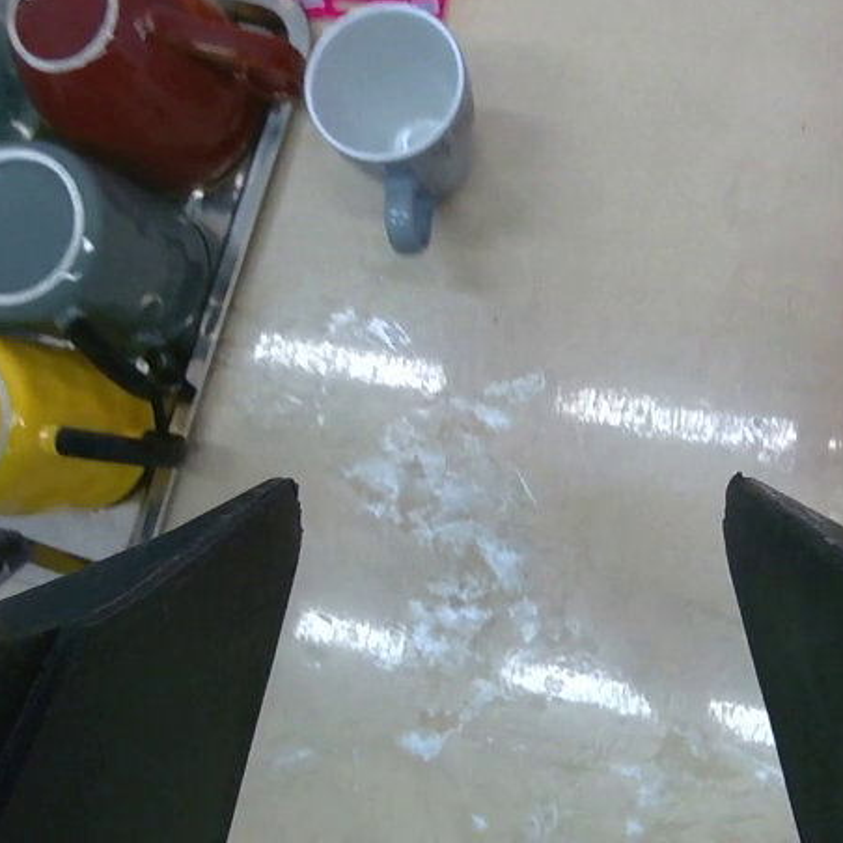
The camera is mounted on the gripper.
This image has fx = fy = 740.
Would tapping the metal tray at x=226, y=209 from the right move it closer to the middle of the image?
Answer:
No
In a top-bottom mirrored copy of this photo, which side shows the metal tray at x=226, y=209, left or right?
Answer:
Left
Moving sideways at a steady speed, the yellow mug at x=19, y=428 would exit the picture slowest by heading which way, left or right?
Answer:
Right
